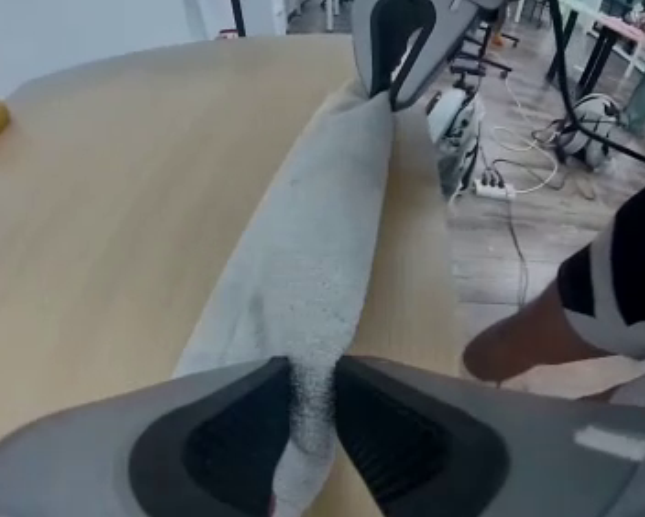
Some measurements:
Prompt: From where the camera sits, does the towel near <312, 237> lie nearer than the cloth near <305, 404>? (Y/N)
Response: N

Prompt: In this picture, how far from the camera is the surface at <262, 76>?
Response: ~29.0 centimeters

Prompt: What's the z-distance of the surface at <295, 10> from the camera?
Response: ~279.4 centimeters

